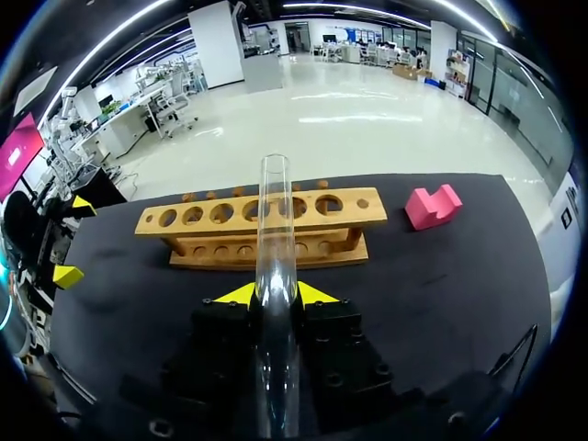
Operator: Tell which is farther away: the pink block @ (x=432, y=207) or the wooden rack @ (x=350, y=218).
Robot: The pink block sits farther back.
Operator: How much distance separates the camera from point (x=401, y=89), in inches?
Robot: It's roughly 115.2 in from the lens.
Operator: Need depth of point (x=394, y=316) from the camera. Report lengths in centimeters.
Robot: About 15.6 cm from the camera.
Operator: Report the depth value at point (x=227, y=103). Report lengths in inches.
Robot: Approximately 116.4 in.
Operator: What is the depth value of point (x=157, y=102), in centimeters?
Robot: I'd say 227.6 cm.
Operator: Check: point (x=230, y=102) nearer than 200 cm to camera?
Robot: No
